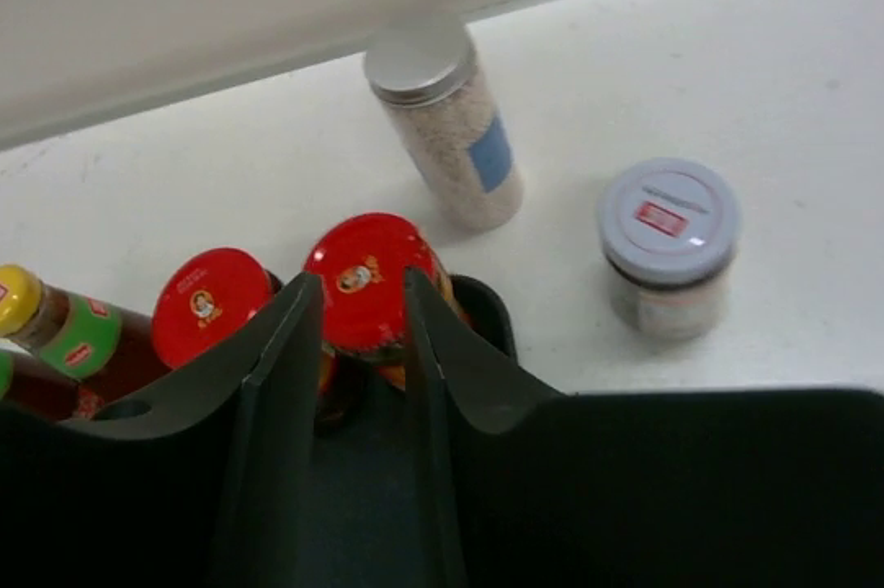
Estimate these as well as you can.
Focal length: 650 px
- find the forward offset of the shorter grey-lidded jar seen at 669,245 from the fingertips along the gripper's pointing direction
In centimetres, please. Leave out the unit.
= 8.9
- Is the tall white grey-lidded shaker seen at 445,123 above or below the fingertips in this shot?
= above
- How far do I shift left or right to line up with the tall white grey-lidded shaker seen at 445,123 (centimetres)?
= right 4.0
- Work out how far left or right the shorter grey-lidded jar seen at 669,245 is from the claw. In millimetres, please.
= right 136
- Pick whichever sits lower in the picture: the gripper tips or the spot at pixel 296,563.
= the spot at pixel 296,563
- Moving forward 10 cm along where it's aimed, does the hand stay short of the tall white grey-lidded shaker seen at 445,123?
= yes
